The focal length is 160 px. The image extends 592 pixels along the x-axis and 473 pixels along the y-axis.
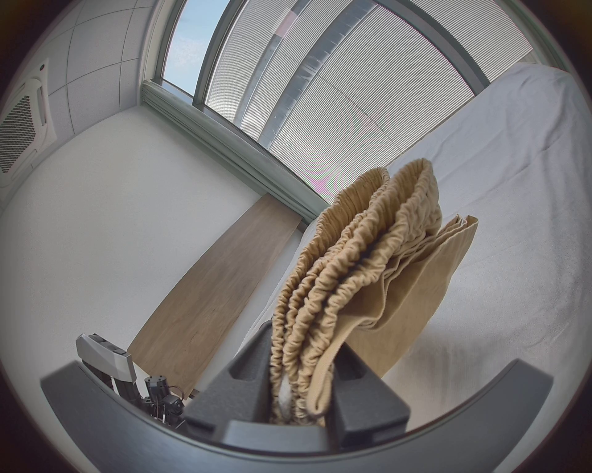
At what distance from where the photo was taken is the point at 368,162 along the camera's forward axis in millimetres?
984

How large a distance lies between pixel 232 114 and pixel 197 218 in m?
0.970

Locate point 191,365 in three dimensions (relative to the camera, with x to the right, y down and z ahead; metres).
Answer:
(-0.534, 0.660, 0.586)

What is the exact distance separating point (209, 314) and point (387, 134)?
1498mm

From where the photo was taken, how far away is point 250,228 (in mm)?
1144

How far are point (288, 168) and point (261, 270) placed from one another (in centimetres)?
84.1

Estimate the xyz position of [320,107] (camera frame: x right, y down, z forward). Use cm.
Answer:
(16.4, -84.9, 87.4)

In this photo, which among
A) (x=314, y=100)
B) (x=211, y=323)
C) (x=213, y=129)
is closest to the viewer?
(x=211, y=323)

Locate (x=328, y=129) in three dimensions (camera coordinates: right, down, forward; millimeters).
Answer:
(223, -727, 951)

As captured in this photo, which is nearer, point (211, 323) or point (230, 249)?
point (211, 323)

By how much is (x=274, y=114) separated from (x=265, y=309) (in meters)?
1.328

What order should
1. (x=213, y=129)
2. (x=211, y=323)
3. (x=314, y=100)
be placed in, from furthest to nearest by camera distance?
(x=213, y=129), (x=314, y=100), (x=211, y=323)

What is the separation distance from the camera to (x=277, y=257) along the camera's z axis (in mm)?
1132

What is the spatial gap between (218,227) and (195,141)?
0.958 metres

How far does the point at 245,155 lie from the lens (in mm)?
1156

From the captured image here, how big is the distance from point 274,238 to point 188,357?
0.935m

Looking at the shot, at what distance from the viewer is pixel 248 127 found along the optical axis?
3.875 feet

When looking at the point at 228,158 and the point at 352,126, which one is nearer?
the point at 352,126

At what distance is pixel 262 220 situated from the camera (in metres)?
1.222

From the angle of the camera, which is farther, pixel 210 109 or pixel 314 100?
pixel 210 109

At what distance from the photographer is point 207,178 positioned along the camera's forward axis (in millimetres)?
1217

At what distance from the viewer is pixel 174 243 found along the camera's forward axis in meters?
0.880

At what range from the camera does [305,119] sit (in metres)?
0.968
